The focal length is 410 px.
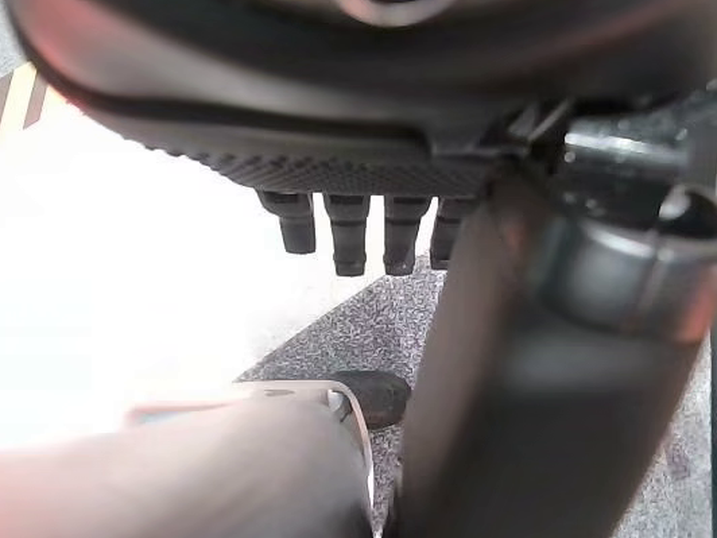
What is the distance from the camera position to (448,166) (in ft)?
0.222

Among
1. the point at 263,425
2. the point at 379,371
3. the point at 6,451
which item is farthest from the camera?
the point at 379,371

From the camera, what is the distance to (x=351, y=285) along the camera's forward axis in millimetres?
563

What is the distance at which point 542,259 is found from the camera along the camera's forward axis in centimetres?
6.1

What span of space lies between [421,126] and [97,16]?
45 millimetres

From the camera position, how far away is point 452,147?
63mm

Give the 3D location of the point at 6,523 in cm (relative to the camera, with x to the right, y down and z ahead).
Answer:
(-4.4, 3.2, 5.0)

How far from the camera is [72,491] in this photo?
0.061 metres

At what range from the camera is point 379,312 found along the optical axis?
550 mm

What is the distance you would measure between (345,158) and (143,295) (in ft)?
1.795

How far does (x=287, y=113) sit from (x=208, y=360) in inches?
20.28

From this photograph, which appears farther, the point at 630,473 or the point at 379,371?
the point at 379,371

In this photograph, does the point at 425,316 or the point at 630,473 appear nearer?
the point at 630,473

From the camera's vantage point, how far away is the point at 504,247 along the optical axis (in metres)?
0.068

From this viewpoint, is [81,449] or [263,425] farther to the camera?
[263,425]

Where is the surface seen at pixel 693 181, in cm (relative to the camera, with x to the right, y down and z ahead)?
(9.0, -2.3, 10.9)

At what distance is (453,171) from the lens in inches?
2.75

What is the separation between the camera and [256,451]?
0.114 meters

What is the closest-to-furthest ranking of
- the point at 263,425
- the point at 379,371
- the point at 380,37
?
the point at 380,37
the point at 263,425
the point at 379,371

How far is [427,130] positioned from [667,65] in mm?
33

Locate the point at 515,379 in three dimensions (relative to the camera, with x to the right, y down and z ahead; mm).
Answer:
(27, 19, 67)

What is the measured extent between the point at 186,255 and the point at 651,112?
0.564 m
